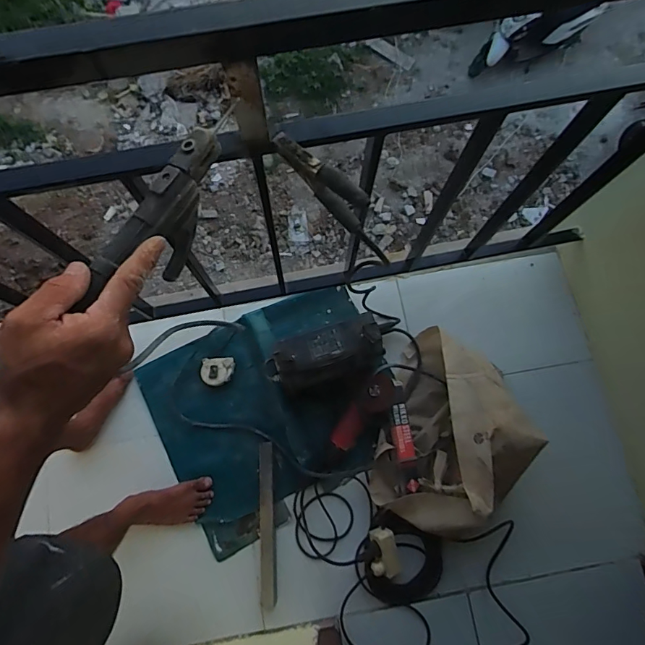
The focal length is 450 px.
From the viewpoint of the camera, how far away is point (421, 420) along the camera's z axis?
1.173 m

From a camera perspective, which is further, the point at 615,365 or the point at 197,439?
the point at 615,365

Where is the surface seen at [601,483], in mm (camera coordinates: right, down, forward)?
(738, 426, 1184)

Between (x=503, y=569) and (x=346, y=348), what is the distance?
670 mm

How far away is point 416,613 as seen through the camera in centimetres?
104.7

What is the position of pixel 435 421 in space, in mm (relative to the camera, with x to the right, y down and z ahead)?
(295, 257, 1165)

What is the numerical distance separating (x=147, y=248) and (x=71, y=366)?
101 mm

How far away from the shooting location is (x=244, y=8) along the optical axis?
15.31 inches

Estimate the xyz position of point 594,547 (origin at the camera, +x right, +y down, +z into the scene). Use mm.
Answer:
(668, 552, 1098)

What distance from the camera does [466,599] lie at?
1.131 m

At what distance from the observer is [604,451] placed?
1235 mm

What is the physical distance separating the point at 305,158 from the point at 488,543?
98.4 cm

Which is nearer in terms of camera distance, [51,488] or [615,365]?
[51,488]

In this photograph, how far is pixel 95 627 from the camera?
2.165 ft

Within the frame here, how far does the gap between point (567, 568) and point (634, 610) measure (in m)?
0.190

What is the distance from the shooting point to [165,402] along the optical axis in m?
1.182

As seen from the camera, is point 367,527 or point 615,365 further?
point 615,365

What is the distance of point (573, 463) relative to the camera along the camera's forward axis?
1250mm

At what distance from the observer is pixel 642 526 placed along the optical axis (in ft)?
3.650

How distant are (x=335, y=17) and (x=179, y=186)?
0.206 meters

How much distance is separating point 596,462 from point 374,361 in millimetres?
693
